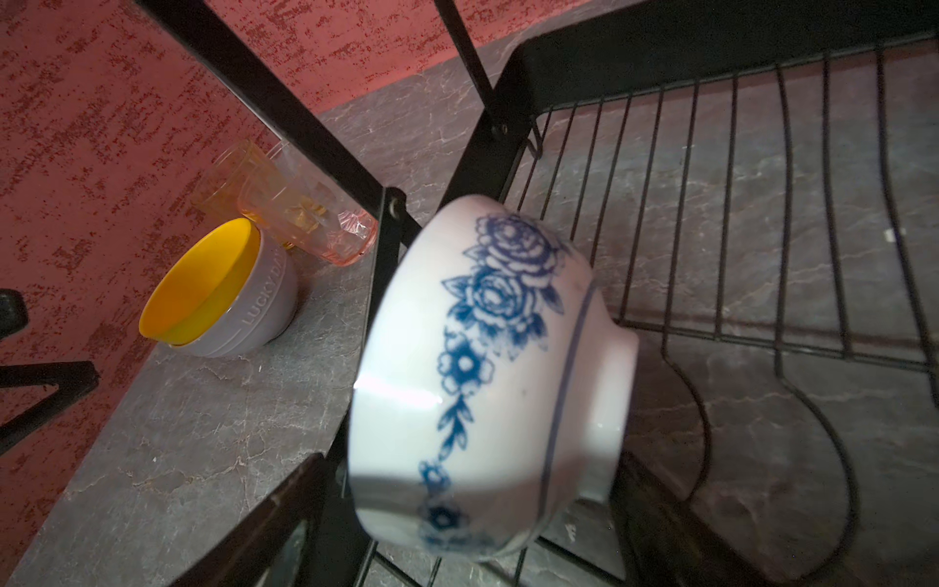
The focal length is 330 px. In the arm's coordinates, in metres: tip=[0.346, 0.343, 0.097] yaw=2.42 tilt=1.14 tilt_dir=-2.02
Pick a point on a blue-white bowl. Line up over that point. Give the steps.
Blue-white bowl: pixel (486, 367)
Where the gripper would land: (459, 474)
Error right in the picture ≈ 0.024 m
Error up in the picture ≈ 0.015 m
Picture right, in the arm's axes = (cos(yaw), sin(yaw)) = (cos(2.42), sin(2.42)) = (-0.751, 0.661)
Picture up, in the arm's axes = (-sin(yaw), cos(yaw)) = (-0.661, -0.751)
Move = error right · picture right + error up · picture up = 0.024 · (-0.751, 0.661) + 0.015 · (-0.661, -0.751) = (-0.028, 0.005) m
Target = tip + move = (0.346, 0.343) + (-0.028, 0.005) = (0.318, 0.348) m
Distance to move = √((-0.028)² + 0.005²) = 0.028 m
Lined up before the move (within 0.02 m)? 0.028 ≥ 0.02, so no
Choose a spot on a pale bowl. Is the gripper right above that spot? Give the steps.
Pale bowl: pixel (263, 304)
Where the gripper would land: (459, 474)
Error right in the picture ≈ -0.197 m
Error up in the picture ≈ 0.126 m
Picture right, in the arm's axes = (cos(yaw), sin(yaw)) = (cos(2.42), sin(2.42)) = (-0.751, 0.661)
Picture up, in the arm's axes = (-sin(yaw), cos(yaw)) = (-0.661, -0.751)
Move = error right · picture right + error up · picture up = -0.197 · (-0.751, 0.661) + 0.126 · (-0.661, -0.751) = (0.065, -0.225) m
Target = tip + move = (0.346, 0.343) + (0.065, -0.225) = (0.411, 0.118) m
Distance to move = √(0.065² + (-0.225)²) = 0.234 m
Lined up (within 0.02 m)? 0.234 ≥ 0.02, so no
